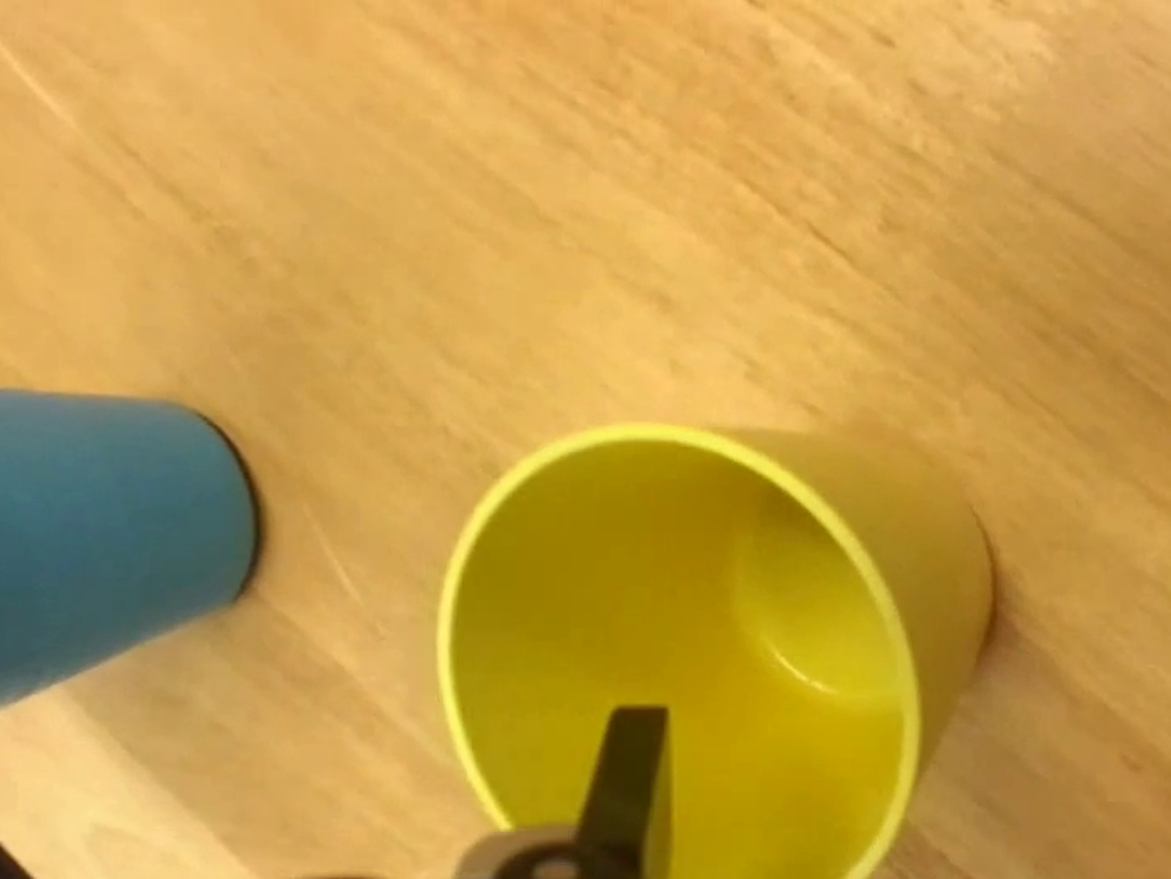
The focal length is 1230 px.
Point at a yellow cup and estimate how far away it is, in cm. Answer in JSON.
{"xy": [731, 577], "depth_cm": 25.5}
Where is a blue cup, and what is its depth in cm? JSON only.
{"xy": [89, 488], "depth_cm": 26.2}
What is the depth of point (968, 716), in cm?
24.5
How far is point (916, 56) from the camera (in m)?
0.221
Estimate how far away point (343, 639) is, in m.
0.309
